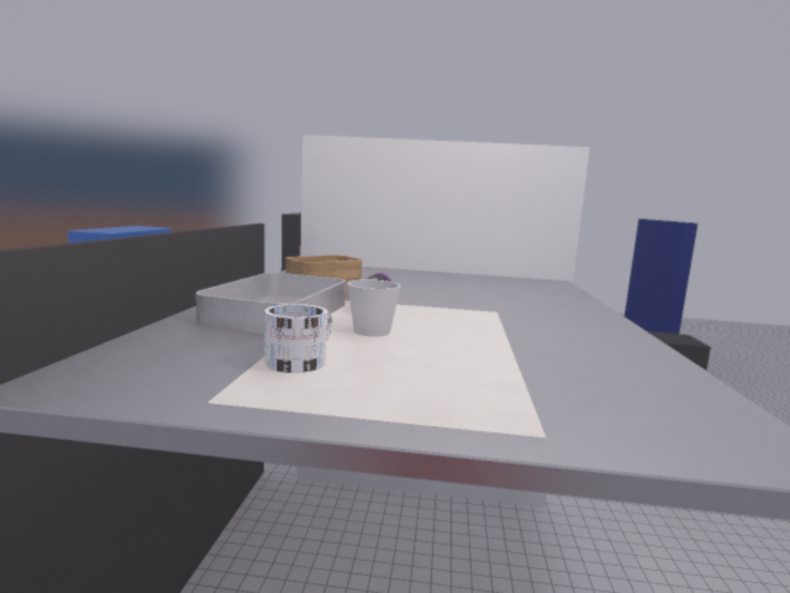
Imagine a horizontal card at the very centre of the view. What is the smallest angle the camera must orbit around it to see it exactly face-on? 79°.
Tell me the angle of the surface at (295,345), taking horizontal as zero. 90°.
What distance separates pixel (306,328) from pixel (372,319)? 20 centimeters.
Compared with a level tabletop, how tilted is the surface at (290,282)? 90°.
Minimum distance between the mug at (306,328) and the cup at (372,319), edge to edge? 9 centimeters.
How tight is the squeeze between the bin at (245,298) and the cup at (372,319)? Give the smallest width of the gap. 7 centimeters.
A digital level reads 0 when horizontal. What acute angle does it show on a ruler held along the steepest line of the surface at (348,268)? 90°.
